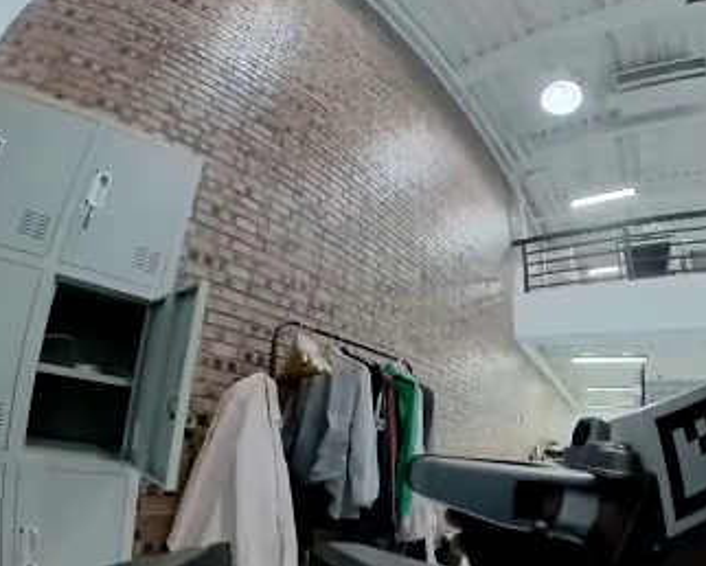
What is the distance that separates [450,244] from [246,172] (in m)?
2.168

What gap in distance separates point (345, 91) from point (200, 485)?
8.909ft

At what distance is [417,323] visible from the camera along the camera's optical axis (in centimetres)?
253.0

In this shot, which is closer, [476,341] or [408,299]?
[408,299]

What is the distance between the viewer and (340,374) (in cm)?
131.0

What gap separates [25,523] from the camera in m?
0.355

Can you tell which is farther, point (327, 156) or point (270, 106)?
point (327, 156)

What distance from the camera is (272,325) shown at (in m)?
1.517

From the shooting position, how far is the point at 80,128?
0.700 meters

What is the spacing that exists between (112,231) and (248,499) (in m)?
0.878

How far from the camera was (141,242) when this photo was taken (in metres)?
0.763

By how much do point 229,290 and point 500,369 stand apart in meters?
3.637

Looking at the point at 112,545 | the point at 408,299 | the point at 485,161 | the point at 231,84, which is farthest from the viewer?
the point at 485,161

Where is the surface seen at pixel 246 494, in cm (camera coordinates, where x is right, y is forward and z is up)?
(-31.4, 84.2, -64.8)

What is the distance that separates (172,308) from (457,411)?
2.803 m

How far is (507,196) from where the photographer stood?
217.20 inches

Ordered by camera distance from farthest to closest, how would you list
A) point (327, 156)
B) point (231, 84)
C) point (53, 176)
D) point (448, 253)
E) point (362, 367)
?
1. point (448, 253)
2. point (327, 156)
3. point (231, 84)
4. point (362, 367)
5. point (53, 176)

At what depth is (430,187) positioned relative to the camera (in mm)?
3190

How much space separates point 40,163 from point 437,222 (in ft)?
9.618

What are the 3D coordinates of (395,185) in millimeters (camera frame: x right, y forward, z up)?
(333, 2685, 751)

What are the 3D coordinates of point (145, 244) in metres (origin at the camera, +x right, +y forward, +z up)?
(-0.520, 0.771, 0.127)

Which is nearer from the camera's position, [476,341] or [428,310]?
[428,310]

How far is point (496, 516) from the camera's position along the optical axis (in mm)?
143
